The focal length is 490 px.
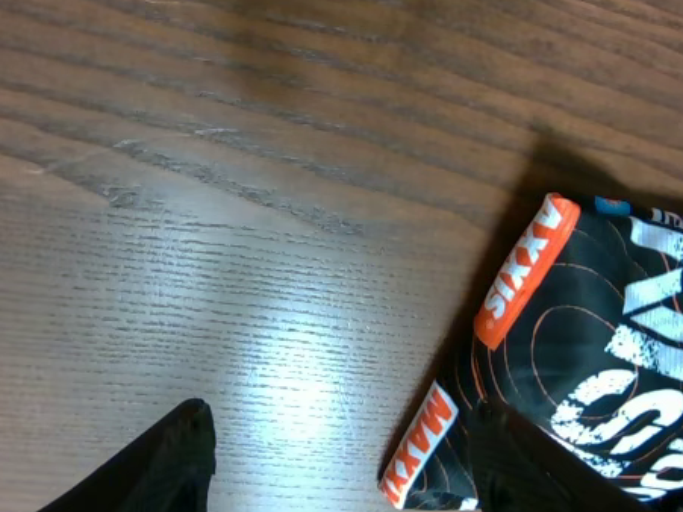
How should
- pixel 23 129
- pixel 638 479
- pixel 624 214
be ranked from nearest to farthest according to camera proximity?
pixel 23 129
pixel 624 214
pixel 638 479

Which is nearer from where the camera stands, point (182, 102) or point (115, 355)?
point (182, 102)

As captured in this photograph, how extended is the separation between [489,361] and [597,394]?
0.040 meters

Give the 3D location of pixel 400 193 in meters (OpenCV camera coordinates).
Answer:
(0.022, -0.024, 0.187)

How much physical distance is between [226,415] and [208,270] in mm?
72

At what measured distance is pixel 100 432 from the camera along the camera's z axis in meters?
0.215

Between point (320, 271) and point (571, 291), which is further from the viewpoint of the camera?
point (320, 271)

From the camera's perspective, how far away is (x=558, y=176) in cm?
19.2

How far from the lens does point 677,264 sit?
18.5cm

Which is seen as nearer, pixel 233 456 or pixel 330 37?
pixel 330 37

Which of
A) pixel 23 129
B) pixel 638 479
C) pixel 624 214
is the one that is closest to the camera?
pixel 23 129

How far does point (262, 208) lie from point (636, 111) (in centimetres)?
14.7

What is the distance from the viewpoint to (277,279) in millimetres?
195

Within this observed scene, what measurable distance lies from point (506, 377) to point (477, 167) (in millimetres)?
81

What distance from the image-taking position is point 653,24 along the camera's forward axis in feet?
0.565

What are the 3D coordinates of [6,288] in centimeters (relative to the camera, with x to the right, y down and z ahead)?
(-12.4, 1.2, 18.2)

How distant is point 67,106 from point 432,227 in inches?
5.33

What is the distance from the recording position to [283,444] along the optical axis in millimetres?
231

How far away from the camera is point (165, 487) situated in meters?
0.073

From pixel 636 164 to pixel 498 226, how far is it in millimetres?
60

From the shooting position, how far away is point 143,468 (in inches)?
2.58

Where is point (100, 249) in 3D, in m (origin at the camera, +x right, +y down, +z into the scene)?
(-0.088, -0.003, 0.180)

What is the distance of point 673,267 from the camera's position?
0.185 metres
